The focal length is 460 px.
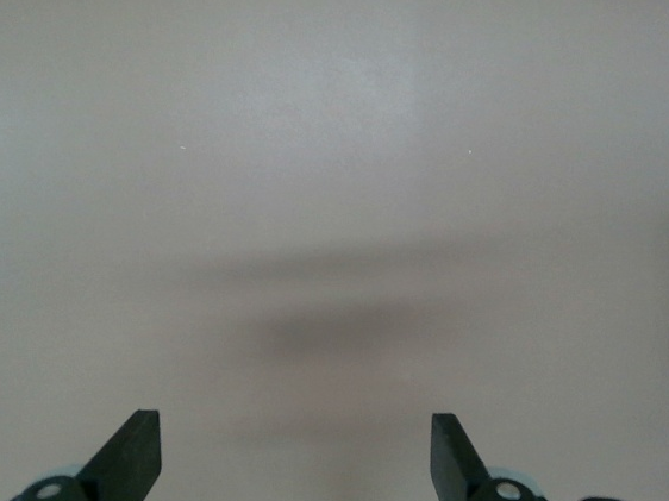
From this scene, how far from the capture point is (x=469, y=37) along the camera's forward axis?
19.91 inches

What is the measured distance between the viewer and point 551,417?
0.586 metres

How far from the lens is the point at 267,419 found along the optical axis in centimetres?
58.9

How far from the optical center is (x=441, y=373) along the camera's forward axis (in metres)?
0.576

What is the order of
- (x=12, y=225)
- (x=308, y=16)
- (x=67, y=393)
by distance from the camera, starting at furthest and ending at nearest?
(x=67, y=393), (x=12, y=225), (x=308, y=16)

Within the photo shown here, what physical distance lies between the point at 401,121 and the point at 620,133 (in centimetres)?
24.9

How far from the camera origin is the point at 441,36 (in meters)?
0.506

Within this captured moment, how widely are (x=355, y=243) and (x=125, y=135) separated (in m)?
0.295

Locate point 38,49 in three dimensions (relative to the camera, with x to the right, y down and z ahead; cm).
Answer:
(-33.4, -22.7, 50.9)

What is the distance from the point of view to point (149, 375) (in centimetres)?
58.0

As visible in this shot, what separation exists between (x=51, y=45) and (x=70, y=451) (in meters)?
0.506

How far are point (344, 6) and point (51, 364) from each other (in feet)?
1.840

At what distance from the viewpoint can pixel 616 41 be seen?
0.506 m

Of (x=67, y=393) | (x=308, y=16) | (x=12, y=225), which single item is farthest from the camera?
(x=67, y=393)

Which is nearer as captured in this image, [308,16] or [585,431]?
[308,16]

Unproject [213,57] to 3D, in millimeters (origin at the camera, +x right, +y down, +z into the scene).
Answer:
(-135, -216, 510)

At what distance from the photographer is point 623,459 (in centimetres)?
59.6

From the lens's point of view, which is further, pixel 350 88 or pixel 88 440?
pixel 88 440

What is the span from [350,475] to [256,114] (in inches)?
18.47

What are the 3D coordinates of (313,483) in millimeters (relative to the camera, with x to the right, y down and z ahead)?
(-28, 307, 606)

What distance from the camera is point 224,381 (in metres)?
0.580

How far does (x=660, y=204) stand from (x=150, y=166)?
0.595 meters

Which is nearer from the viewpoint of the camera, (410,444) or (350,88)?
(350,88)
